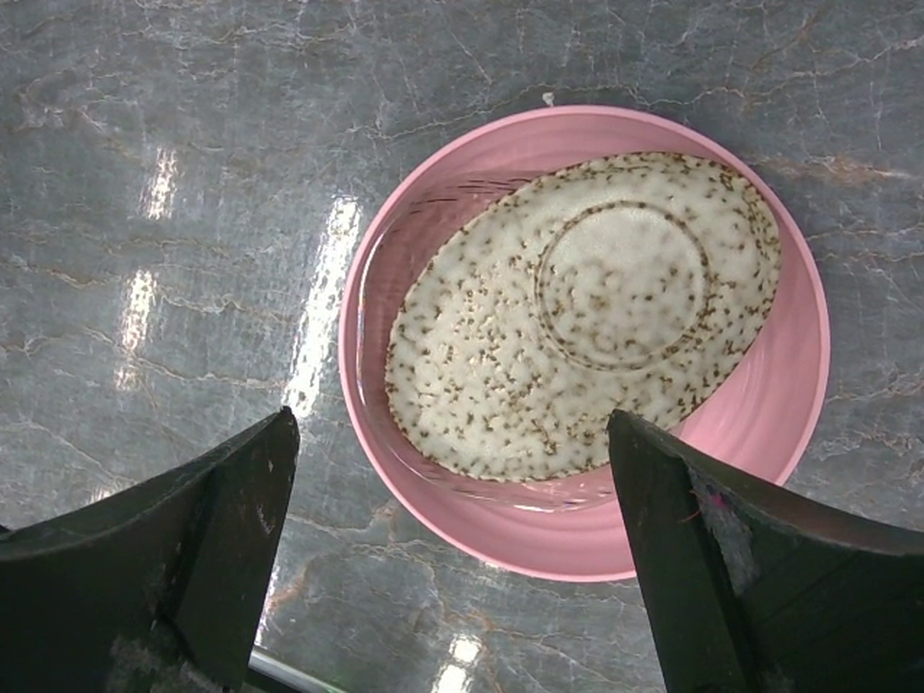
You're trying to reach the pink plate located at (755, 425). Move left or right?
a: left
b: right

b

Still short of the pink plate after the jaws advance 1 in straight ahead?
a: Yes
b: No

a

